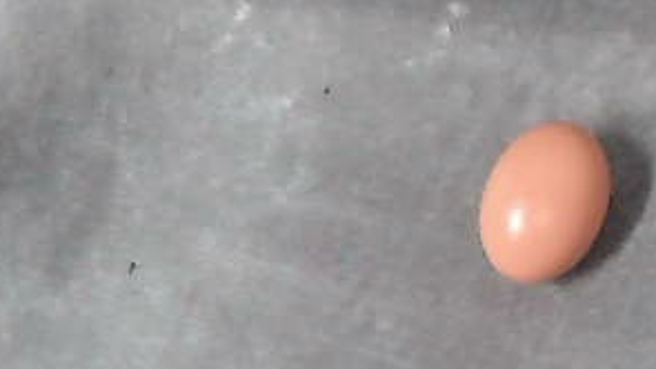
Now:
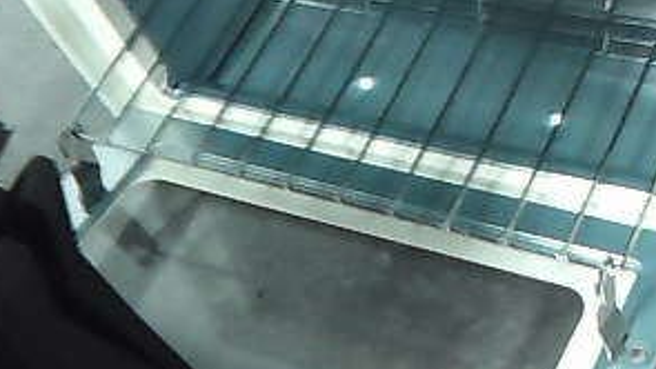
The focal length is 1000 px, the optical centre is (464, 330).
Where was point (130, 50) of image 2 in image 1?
out of view
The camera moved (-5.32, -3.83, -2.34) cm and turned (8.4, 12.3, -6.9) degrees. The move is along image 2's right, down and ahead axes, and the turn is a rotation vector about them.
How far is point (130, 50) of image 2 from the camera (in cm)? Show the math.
In image 1: out of view, so can't triangulate
Depth ≈ 45.3 cm
